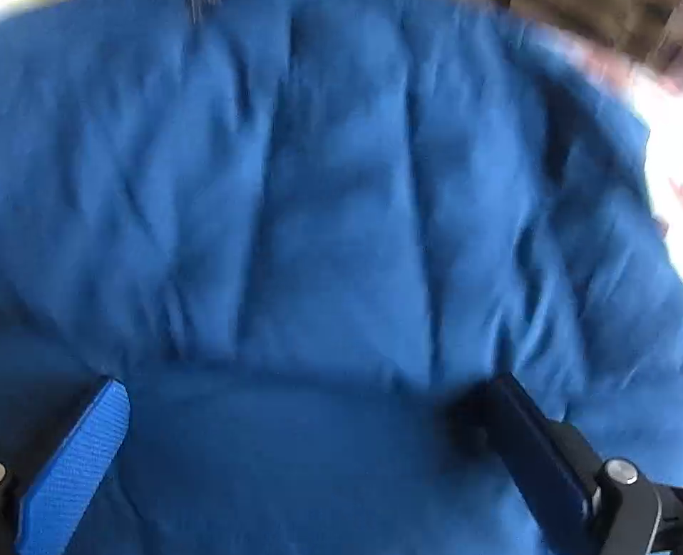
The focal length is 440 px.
The nearer to the camera, of the spot at pixel x=119, y=393 and the spot at pixel x=605, y=201, is the spot at pixel x=119, y=393.
The z-distance from the camera to the spot at pixel x=440, y=337 is 11.8 cm.
The camera's distance to the spot at pixel x=478, y=83 comes out to 16.5 cm.
The spot at pixel x=653, y=152 sits 22.1 cm from the camera.
The spot at pixel x=135, y=270 is at a depth of 12.0 cm.
Judging by eye, the spot at pixel x=477, y=210 is 13.4 cm from the camera.
